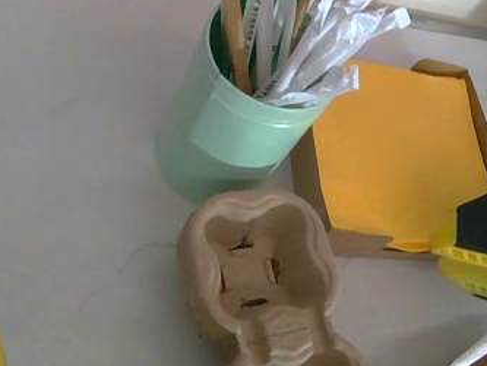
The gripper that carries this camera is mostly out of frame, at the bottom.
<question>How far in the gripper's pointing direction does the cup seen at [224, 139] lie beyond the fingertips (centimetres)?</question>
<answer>30.4 cm</answer>
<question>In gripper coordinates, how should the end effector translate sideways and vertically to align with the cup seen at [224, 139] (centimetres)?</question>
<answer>4.3 cm to the left; 11.1 cm down</answer>
